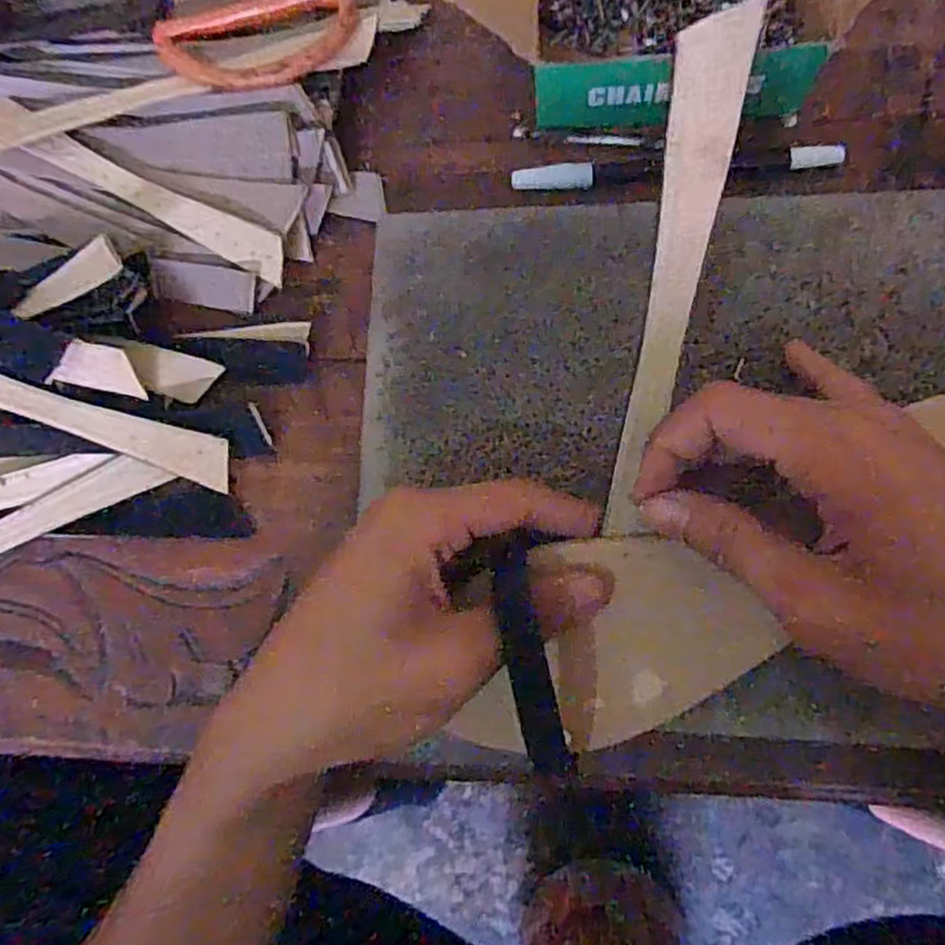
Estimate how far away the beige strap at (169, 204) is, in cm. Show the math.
Opposite edges: (39, 141), (283, 280)
Real span ≈ 13.0 cm
Span in pixels = √((283 - 39)² + (280 - 141)²) = 281 px
Focal length ≈ 700 px
Distance from the camera = focal length · real span / span in pixels = 700 · 13.0 / 281 = 32.4 cm
